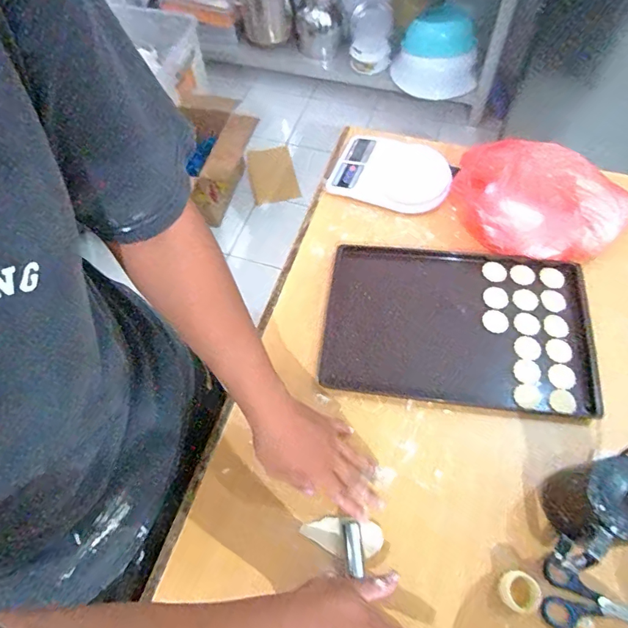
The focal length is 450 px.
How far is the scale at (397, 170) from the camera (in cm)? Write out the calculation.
Opposite edges: (338, 158), (449, 190)
Actual size ≈ 20.3 cm
Size in the image = √((449 - 338)² + (190 - 158)²) = 116 px
Distance = focal length × actual size / size in the image = 450 × 20.3 / 116 = 78.8 cm
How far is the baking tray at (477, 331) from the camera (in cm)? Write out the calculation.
Opposite edges: (324, 318), (595, 347)
Actual size ≈ 40.5 cm
Size in the image = √((595 - 324)² + (347 - 318)²) = 273 px
Distance = focal length × actual size / size in the image = 450 × 40.5 / 273 = 66.8 cm
